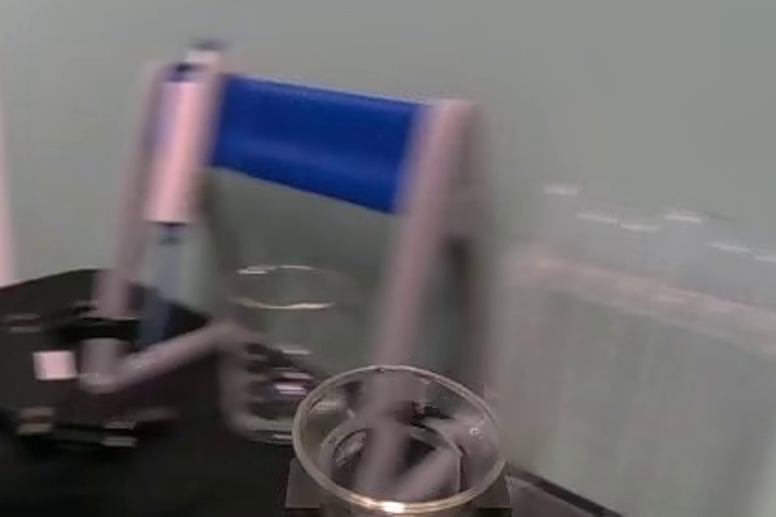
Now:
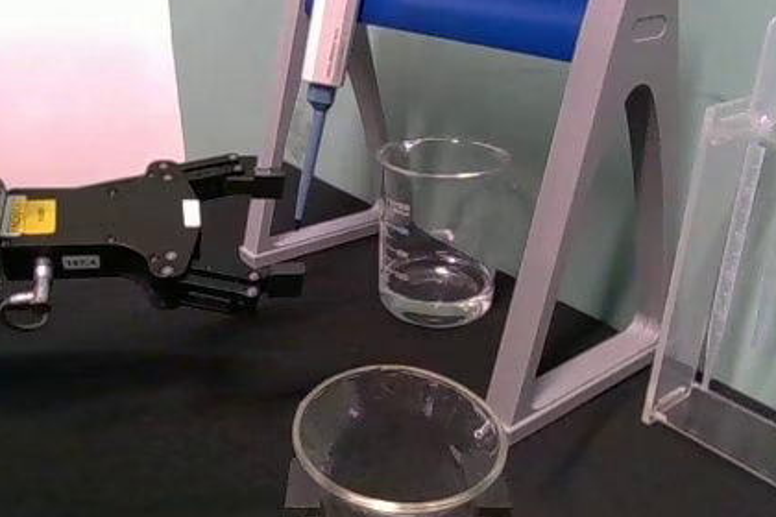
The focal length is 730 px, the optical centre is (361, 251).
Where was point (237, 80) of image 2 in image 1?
[71, 194]
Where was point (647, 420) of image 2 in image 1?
hidden
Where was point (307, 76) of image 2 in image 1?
[160, 216]
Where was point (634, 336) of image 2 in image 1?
hidden
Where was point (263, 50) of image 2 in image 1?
[100, 168]
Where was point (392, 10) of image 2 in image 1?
[240, 158]
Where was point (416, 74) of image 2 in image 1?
[257, 202]
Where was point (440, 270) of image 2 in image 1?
[290, 392]
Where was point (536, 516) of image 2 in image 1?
out of view
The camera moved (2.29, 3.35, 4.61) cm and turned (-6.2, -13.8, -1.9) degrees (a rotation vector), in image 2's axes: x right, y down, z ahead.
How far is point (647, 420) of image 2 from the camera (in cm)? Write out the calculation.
Same point in image 1: hidden, so can't triangulate
Depth by eye ≈ 41.9 cm
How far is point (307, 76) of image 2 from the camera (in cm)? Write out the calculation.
Same point in image 1: (160, 216)
Lens distortion: small
With the camera's turn undone = (160, 216) rotated by (6.2, 13.8, 1.9) degrees = (342, 135)
Disparity in y = 135 − 76 = 59 px
Pixels from centre = 135 − 251 = -116 px
Depth = (focal length × move down − pixels from centre × move ahead) / disparity = (730 × 3.35 − (-116) × 4.61) / 59 = (2445.5 − (-534.76)) / 59 = 2980.26 / 59 = 50.5 cm
